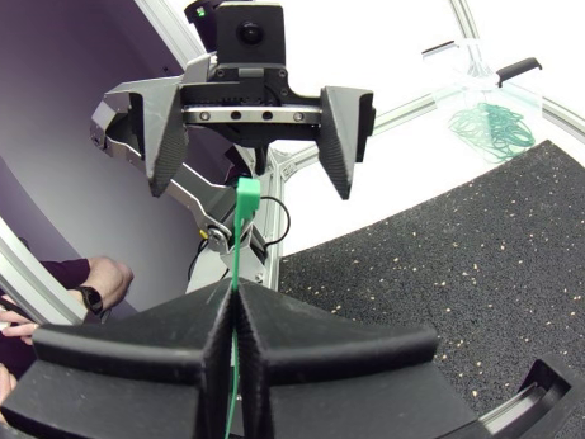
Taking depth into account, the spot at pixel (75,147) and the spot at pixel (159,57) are one hundred fifty-two centimetres apart.
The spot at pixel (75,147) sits one hundred twenty-eight centimetres from the camera.
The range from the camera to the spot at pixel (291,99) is eighteen centimetres.
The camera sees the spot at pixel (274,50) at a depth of seventeen centimetres.
